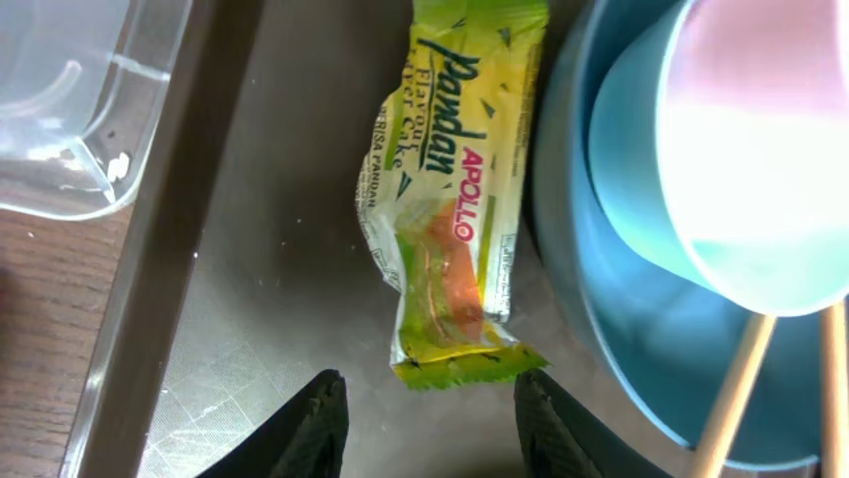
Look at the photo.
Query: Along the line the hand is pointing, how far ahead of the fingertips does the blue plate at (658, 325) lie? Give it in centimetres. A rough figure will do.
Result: The blue plate at (658, 325) is 7 cm ahead.
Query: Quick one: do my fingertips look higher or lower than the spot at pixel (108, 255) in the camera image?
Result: In the camera image, the fingertips appear lower than the spot at pixel (108, 255).
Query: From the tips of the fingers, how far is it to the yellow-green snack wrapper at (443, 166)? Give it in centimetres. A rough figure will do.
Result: Approximately 7 cm.
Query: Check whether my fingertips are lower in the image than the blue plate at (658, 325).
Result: Yes.
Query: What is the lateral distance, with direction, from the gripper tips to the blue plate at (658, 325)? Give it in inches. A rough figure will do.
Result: That's 4 in right.
